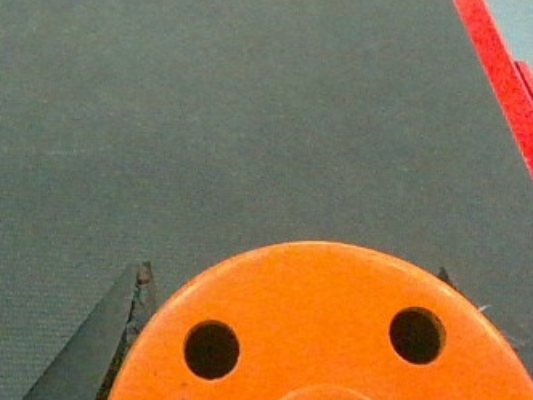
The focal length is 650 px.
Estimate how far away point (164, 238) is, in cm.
30.5
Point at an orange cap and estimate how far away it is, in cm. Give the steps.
Position in the image: (329, 386)
Edges: (116, 379), (530, 379)
Size in pixels = 530 − 116 = 414 px
Actual size ≈ 4.3 cm
Distance = focal length × actual size / size in pixels = 650 × 4.3 / 414 = 6.8 cm
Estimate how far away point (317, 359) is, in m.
0.067
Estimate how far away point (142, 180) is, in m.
0.325
